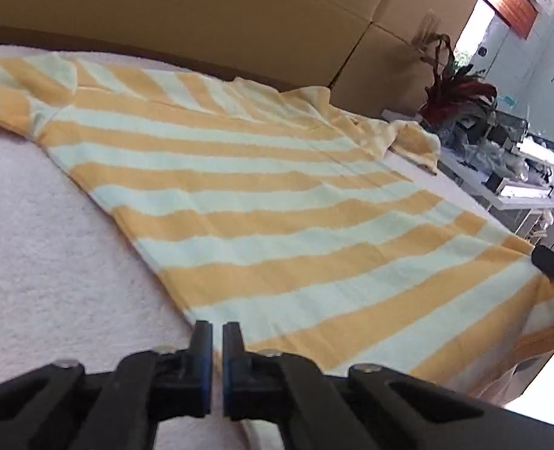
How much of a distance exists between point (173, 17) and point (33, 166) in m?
0.307

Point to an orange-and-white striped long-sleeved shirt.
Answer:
(274, 194)

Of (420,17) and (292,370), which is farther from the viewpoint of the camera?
(420,17)

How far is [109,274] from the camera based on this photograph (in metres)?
0.214

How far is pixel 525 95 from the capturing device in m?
1.164

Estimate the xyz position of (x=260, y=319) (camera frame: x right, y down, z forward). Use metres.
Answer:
(-0.008, 0.046, 0.218)

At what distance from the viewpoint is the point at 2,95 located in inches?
10.88

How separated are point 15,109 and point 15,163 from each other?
0.186 ft

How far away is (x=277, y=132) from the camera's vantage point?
46.5cm

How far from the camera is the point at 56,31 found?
0.411 meters

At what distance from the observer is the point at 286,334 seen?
0.215m

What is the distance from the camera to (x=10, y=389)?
0.074 m

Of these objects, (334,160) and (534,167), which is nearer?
(334,160)

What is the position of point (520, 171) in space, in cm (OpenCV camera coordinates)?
(48.4, -10.5, 80.4)

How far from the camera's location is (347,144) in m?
0.532

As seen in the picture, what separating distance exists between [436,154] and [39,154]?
0.573 metres

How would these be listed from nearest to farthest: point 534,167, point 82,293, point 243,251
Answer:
point 82,293 < point 243,251 < point 534,167

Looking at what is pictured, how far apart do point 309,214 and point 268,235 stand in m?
0.057
